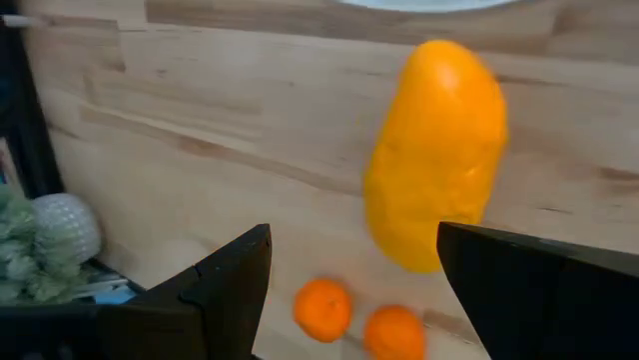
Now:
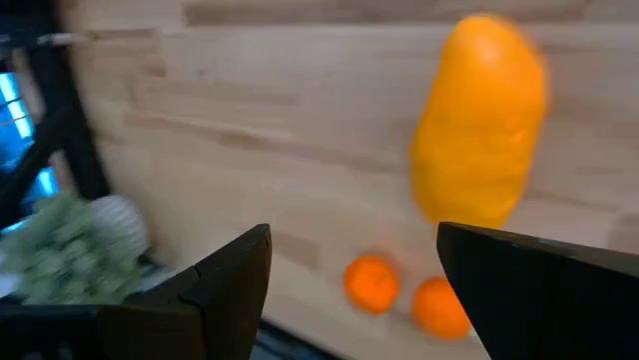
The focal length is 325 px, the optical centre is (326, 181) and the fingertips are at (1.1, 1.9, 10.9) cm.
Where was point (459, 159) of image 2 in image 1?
[411, 190]
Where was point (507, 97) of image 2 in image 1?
[463, 129]
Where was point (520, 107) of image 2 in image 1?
[476, 140]
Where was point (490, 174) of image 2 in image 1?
[443, 208]
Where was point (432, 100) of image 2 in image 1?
[386, 125]
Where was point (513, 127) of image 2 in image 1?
[469, 159]
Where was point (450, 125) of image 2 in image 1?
[404, 153]
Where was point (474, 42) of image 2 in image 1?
[434, 68]
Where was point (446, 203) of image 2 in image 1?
[398, 233]
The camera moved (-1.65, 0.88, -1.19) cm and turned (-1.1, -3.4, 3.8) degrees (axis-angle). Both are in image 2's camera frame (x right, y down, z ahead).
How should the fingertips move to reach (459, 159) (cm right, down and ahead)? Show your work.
Match in image 1: (411, 190)
Lens distortion: small
Without the rotation = (411, 190) rotated by (1.1, 3.4, -3.8) degrees = (432, 177)
Disparity in x = 432 - 459 = -27 px
Pixels from centre = 432 - 326 = 106 px
Depth = (focal length · move right - pixels from centre · move ahead) / disparity = (325 · (-1.65) - 106 · (-1.19)) / (-27) = (-536.25 - (-126.14)) / (-27) = -410.11 / (-27) = 15.2 cm
Right of the camera = (x - centre x) · depth / focal length = (459 - 326) · 15.2 / 325 = 6.2 cm
Down from the camera = (y - centre y) · depth / focal length = (159 - 181) · 15.2 / 325 = -1.0 cm
Offset = (right, down, depth) - fingertips = (6.2, -1.0, 15.2) - (1.1, 1.9, 10.9) = (5.1, -2.9, 4.3) cm
Between the fingers? no
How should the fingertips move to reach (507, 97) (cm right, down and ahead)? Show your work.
Match in image 1: (463, 129)
Lens distortion: small
Without the rotation = (463, 129) rotated by (1.1, 3.4, -3.8) degrees = (483, 111)
Disparity in x = 483 - 507 = -24 px
Pixels from centre = 483 - 326 = 157 px
Depth = (focal length · move right - pixels from centre · move ahead) / disparity = (325 · (-1.65) - 157 · (-1.19)) / (-24) = (-536.25 - (-186.83)) / (-24) = -349.42 / (-24) = 14.6 cm
Right of the camera = (x - centre x) · depth / focal length = (507 - 326) · 14.6 / 325 = 8.1 cm
Down from the camera = (y - centre y) · depth / focal length = (97 - 181) · 14.6 / 325 = -3.8 cm
Offset = (right, down, depth) - fingertips = (8.1, -3.8, 14.6) - (1.1, 1.9, 10.9) = (7.0, -5.7, 3.7) cm
Between the fingers? no
